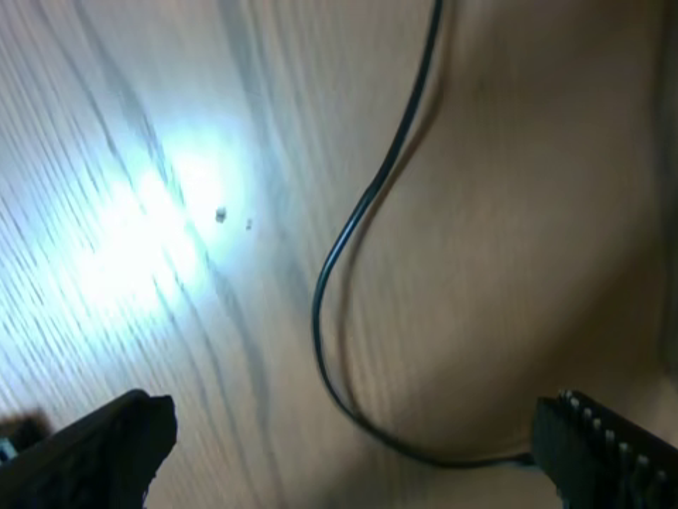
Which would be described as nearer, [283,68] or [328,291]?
[283,68]

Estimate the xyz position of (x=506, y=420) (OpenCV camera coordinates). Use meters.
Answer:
(0.106, 0.105, 0.286)

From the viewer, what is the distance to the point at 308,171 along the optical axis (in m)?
0.236

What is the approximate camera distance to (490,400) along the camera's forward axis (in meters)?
0.281

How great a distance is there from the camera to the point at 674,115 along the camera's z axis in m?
0.219

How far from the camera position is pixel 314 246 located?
0.250 meters

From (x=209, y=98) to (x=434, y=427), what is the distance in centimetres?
23.3

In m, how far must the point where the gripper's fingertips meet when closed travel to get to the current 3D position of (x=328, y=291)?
0.165

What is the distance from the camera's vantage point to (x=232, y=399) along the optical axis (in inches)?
11.32

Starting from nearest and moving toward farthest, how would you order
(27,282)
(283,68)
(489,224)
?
1. (283,68)
2. (489,224)
3. (27,282)

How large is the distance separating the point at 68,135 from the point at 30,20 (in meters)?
0.052

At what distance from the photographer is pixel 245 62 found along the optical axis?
219 mm

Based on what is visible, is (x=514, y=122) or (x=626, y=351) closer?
(x=514, y=122)

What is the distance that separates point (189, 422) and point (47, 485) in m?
0.248

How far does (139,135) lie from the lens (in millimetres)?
233

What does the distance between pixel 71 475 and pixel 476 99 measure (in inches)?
8.42

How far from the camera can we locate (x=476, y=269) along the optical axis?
0.824 ft

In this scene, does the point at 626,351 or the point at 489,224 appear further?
the point at 626,351

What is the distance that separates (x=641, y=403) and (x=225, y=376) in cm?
26.0

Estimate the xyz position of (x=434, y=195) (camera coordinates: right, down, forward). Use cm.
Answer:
(5.0, -3.1, 23.7)

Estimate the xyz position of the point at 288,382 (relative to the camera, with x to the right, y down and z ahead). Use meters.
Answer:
(-0.030, 0.078, 0.281)

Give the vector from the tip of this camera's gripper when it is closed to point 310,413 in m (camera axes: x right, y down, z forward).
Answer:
(-0.021, 0.066, 0.194)

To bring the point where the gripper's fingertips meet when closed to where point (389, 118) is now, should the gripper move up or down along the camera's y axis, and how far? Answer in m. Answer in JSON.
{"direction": "up", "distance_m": 0.101}

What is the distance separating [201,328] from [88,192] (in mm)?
95

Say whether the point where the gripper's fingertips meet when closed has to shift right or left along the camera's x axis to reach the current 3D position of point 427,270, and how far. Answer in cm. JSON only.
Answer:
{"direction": "right", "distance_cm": 4.6}

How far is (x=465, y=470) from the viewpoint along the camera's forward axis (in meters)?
0.301

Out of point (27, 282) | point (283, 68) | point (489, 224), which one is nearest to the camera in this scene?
point (283, 68)
